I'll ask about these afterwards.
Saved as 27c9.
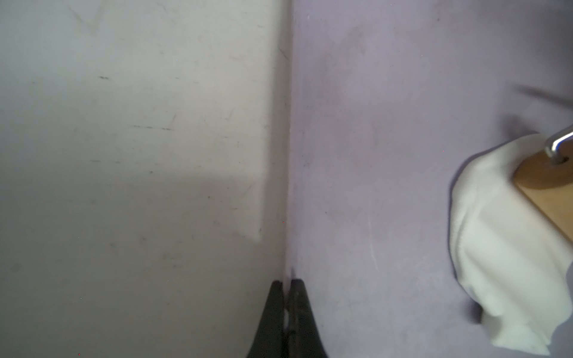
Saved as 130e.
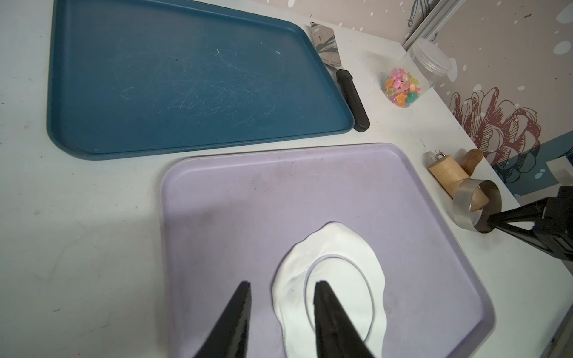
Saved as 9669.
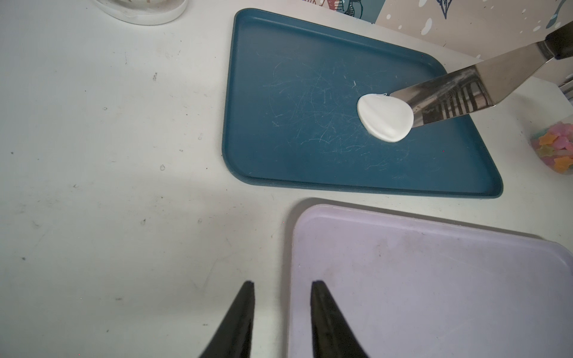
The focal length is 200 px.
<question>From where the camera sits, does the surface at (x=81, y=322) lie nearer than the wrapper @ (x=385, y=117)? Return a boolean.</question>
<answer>true</answer>
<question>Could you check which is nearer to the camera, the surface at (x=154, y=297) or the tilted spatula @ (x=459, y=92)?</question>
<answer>the surface at (x=154, y=297)</answer>
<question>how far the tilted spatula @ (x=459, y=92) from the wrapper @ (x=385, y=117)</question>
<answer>9.3 centimeters</answer>
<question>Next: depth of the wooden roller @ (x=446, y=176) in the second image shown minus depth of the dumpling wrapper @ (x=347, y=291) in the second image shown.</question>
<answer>13.3 centimeters</answer>
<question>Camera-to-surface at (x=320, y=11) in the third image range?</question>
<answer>37.5 centimeters</answer>
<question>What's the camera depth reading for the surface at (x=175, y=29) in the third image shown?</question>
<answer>26.4 centimeters</answer>
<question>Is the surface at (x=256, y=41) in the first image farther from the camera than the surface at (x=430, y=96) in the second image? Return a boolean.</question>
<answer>false</answer>
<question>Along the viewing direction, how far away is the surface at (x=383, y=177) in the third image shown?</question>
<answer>24.0 centimeters</answer>
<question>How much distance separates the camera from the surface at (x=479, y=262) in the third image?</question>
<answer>22.7 centimeters</answer>
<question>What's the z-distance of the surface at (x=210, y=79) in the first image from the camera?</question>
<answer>9.3 centimeters</answer>
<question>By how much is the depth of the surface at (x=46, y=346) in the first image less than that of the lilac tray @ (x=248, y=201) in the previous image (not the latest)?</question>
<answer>14.3 centimeters</answer>
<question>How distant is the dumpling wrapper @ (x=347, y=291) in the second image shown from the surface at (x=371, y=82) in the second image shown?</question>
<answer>42.3 centimeters</answer>
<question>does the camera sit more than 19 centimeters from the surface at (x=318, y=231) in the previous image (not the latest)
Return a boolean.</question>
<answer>true</answer>
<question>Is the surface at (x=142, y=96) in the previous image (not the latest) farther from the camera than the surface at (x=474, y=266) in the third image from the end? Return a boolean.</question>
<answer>true</answer>
